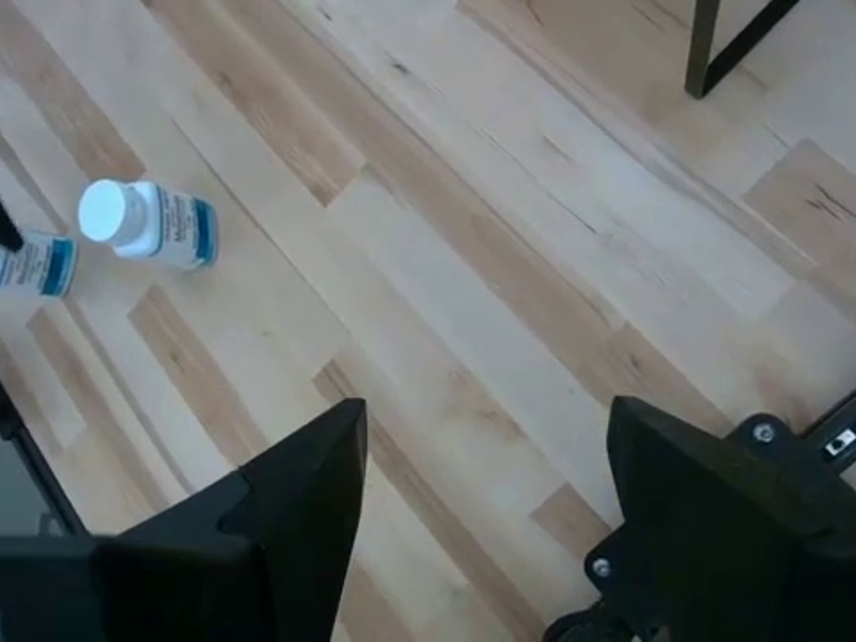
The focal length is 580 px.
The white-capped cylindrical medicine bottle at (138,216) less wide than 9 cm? yep
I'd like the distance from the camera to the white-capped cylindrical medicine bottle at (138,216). About 35.9 cm.
